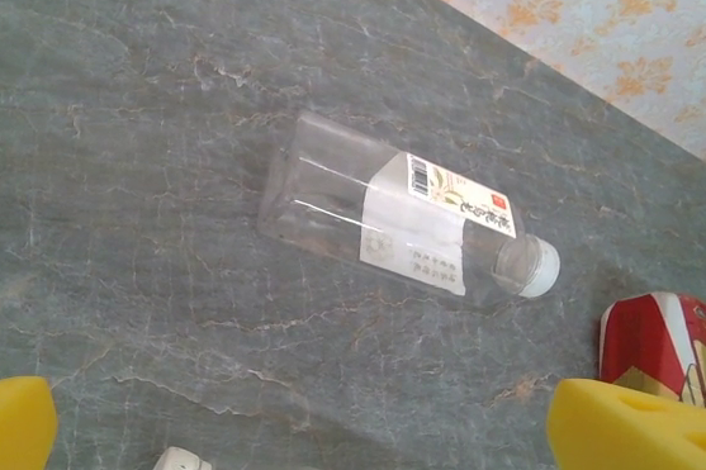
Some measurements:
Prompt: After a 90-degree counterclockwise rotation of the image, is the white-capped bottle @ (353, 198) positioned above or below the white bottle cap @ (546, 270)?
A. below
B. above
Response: A.

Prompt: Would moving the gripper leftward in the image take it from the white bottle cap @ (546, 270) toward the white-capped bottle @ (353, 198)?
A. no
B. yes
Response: B.

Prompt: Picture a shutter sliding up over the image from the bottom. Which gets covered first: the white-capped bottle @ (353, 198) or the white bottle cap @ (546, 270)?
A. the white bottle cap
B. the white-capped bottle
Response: A.

